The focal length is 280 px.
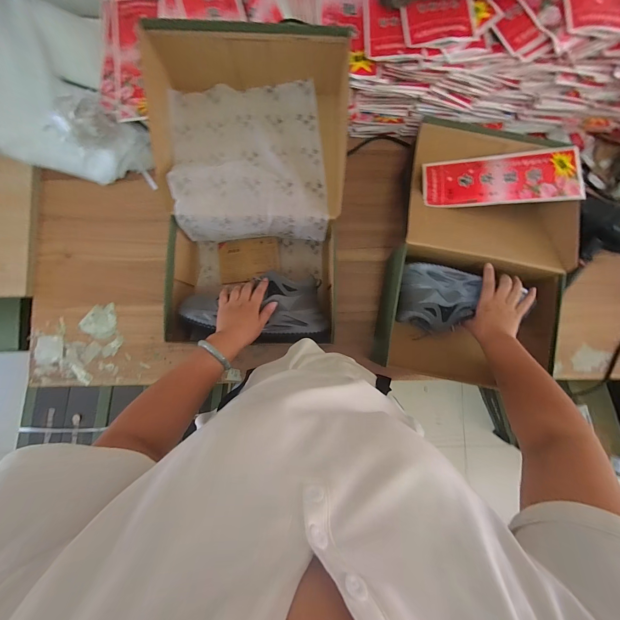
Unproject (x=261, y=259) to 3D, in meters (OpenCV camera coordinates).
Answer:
(-0.114, -0.119, 0.658)

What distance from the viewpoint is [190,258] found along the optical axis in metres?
0.63

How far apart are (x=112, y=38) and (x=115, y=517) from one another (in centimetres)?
92.0

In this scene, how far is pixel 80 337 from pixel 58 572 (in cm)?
63.6

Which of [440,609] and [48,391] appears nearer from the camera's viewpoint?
[440,609]

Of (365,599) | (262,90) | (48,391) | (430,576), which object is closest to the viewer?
(365,599)

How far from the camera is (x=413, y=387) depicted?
1.40 metres

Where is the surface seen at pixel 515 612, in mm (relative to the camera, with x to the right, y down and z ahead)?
(116, 171, 158)

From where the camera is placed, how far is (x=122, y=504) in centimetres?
19.2

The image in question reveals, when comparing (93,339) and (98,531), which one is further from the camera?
(93,339)

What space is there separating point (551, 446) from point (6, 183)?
1.42 m

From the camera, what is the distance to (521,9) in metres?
0.48

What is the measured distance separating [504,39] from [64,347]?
1067mm

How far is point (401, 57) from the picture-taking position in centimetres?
49.9

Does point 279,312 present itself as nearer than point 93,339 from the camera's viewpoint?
Yes

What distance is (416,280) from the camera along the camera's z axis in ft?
1.87

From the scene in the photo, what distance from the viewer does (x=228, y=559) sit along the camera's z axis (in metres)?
0.15

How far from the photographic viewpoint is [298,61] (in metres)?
0.47

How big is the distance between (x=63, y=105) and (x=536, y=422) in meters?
0.97

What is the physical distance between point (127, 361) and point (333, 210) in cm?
56.7

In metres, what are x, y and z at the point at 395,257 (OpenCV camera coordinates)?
(0.177, -0.109, 0.581)

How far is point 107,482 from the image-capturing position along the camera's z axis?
0.23 m

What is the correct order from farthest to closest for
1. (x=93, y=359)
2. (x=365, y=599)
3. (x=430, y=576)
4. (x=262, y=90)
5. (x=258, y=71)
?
(x=93, y=359) > (x=262, y=90) > (x=258, y=71) > (x=430, y=576) > (x=365, y=599)
